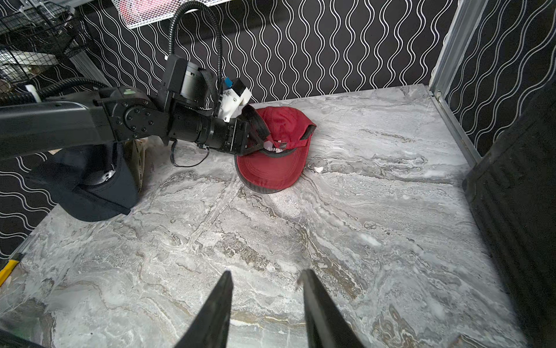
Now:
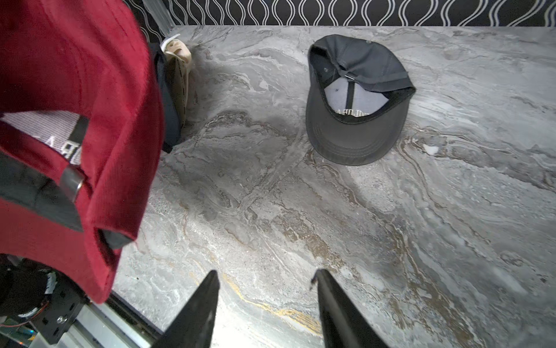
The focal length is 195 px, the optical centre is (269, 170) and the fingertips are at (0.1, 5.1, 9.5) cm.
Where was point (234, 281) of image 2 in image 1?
[183, 304]
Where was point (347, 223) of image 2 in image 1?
[269, 232]
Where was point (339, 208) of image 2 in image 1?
[263, 222]
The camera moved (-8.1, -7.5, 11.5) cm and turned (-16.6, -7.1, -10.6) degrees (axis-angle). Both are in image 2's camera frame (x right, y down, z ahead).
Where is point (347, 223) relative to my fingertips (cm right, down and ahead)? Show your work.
Same point in image 1: (269, 232)
Lens distortion: small
Corrected for the turn = (269, 232) rotated by (16.6, 7.1, 10.6) degrees = (287, 175)
Shift in x = 287 − 347 = -60 px
Pixels from centre = 287 − 269 = 18 px
Depth = (focal length × move right − pixels from centre × move ahead) ÷ shift = (195 × (-8.1) − 18 × 11.5) ÷ (-60) = (-1579.5 − 207) ÷ (-60) = -1786.5 ÷ (-60) = 29.8 cm
Right of the camera ≈ 11.9 cm
Down from the camera ≈ 7.6 cm
Offset = (right, down, depth) − fingertips = (11.9, 7.6, 29.8) − (0.1, 5.1, 9.5) = (11.8, 2.5, 20.3) cm
Between the fingers? no
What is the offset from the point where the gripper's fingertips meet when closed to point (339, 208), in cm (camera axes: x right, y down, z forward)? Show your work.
Same point in image 1: (263, 222)
Lens distortion: small
Corrected for the turn = (263, 222) rotated by (16.6, 7.1, 10.6) degrees = (283, 165)
Shift in x = 283 − 339 = -56 px
Pixels from centre = 283 − 269 = 14 px
Depth = (focal length × move right − pixels from centre × move ahead) ÷ shift = (195 × (-8.1) − 14 × 11.5) ÷ (-56) = (-1579.5 − 161) ÷ (-56) = -1740.5 ÷ (-56) = 31.1 cm
Right of the camera ≈ 11.3 cm
Down from the camera ≈ 5.7 cm
Offset = (right, down, depth) − fingertips = (11.3, 5.7, 31.1) − (0.1, 5.1, 9.5) = (11.2, 0.6, 21.6) cm
Between the fingers? no
